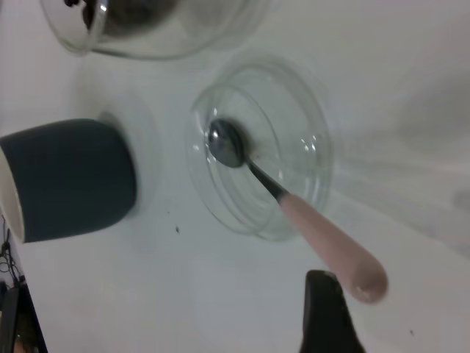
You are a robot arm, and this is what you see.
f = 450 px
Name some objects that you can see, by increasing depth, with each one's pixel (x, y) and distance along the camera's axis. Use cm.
1. pink handled spoon: [357, 271]; 13.6 cm
2. clear glass bowl: [282, 116]; 21.7 cm
3. clear glass bowl: [198, 43]; 25.7 cm
4. dark green cup: [72, 177]; 32.8 cm

